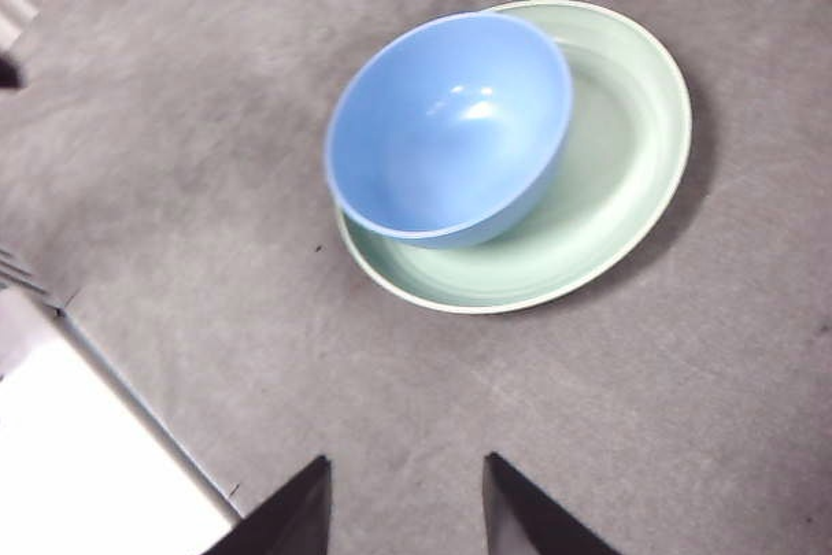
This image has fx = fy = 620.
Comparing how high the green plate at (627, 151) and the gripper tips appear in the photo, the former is higher.
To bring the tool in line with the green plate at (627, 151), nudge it right.
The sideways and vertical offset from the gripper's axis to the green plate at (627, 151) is 12.2cm to the right and 3.9cm up.
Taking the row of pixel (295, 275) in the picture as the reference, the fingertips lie below it.
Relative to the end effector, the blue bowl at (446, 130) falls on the right.
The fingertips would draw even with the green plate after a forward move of 24.8cm.
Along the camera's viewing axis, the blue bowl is 37.8cm out.
